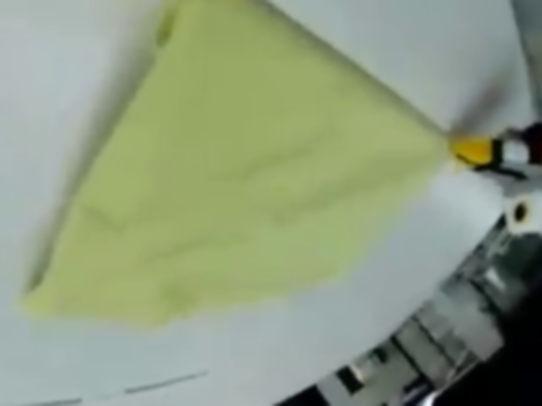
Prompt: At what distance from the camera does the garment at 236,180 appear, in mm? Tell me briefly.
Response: Depth: 202 mm.

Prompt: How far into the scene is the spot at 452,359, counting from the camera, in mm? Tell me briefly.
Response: It's about 5454 mm away.

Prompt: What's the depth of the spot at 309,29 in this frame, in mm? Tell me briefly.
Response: Maybe 171 mm.

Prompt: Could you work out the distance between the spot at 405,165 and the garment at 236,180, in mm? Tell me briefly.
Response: Around 209 mm.

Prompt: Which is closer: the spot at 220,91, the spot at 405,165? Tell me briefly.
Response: The spot at 220,91 sits closer.

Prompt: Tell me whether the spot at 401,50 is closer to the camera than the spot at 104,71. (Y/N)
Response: N

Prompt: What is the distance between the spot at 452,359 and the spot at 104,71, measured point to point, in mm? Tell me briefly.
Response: approx 6738 mm

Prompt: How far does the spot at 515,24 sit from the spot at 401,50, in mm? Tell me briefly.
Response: It comes to 230 mm.

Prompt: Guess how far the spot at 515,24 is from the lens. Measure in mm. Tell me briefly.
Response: 324 mm, roughly.

